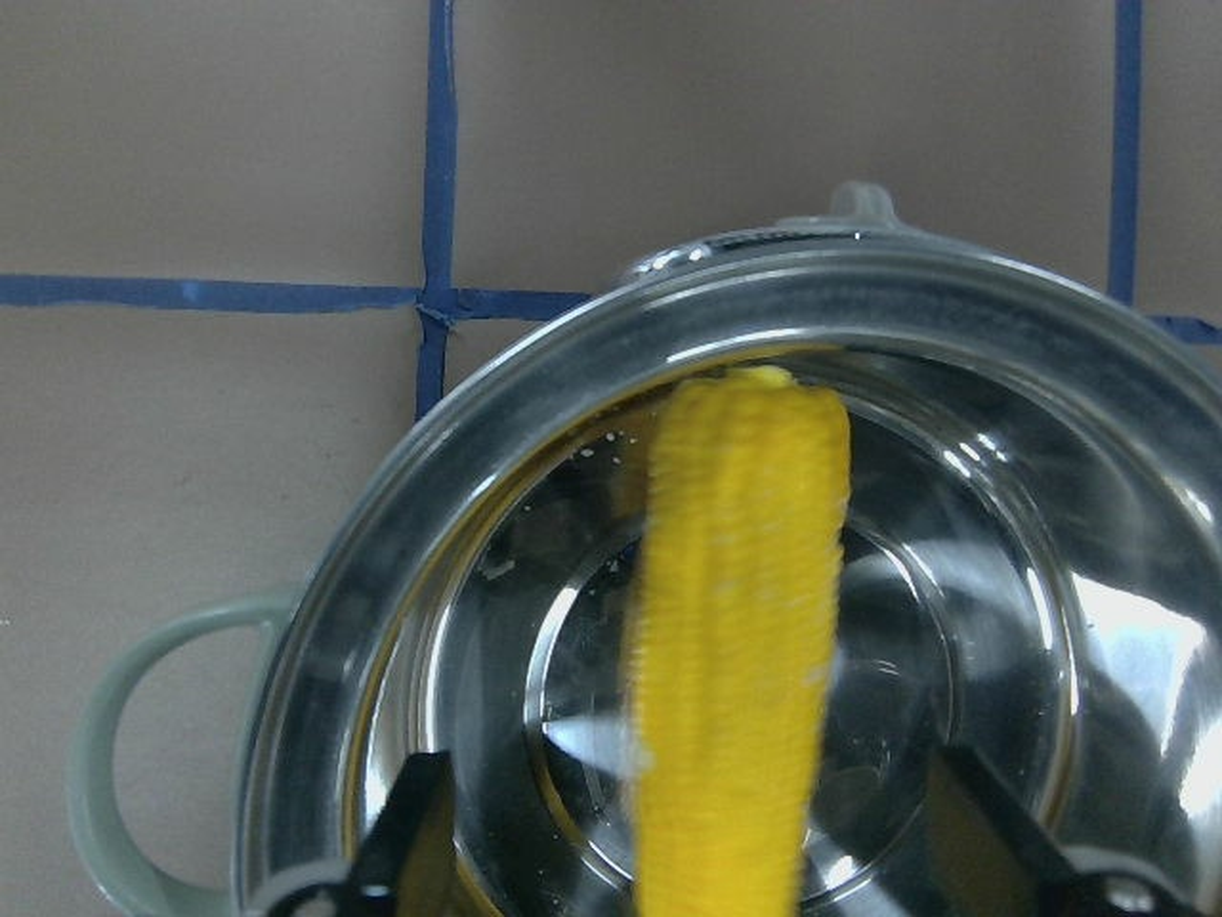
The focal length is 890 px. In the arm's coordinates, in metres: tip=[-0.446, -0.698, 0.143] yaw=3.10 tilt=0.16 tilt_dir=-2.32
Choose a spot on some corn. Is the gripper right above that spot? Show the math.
Corn: at (732, 640)
Where the gripper would land: (648, 703)
Offset right in the image ≈ 0.019 m
Offset up in the image ≈ 0.016 m
Image right, in the arm's axes = (cos(yaw), sin(yaw)) = (cos(3.10), sin(3.10)) = (-0.999, 0.042)
Image up, in the arm's axes = (-sin(yaw), cos(yaw)) = (-0.042, -0.999)
Move = offset right × image right + offset up × image up = 0.019 × (-0.999, 0.042) + 0.016 × (-0.042, -0.999) = (-0.020, -0.015) m
Target = tip + move = (-0.446, -0.698) + (-0.020, -0.015) = (-0.466, -0.713) m
Length of the move = √((-0.020)² + (-0.015)²) = 0.025 m
Lined up (within 0.02 m)? 0.025 ≥ 0.02, so no
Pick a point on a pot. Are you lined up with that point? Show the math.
Pot: at (1033, 581)
Where the gripper would land: (648, 703)
Offset right in the image ≈ 0.118 m
Offset up in the image ≈ 0.022 m
Image right, in the arm's axes = (cos(yaw), sin(yaw)) = (cos(3.10), sin(3.10)) = (-0.999, 0.042)
Image up, in the arm's axes = (-sin(yaw), cos(yaw)) = (-0.042, -0.999)
Move = offset right × image right + offset up × image up = 0.118 × (-0.999, 0.042) + 0.022 × (-0.042, -0.999) = (-0.119, -0.017) m
Target = tip + move = (-0.446, -0.698) + (-0.119, -0.017) = (-0.565, -0.715) m
Length of the move = √((-0.119)² + (-0.017)²) = 0.120 m
Lined up (within 0.02 m)? 0.120 ≥ 0.02, so no
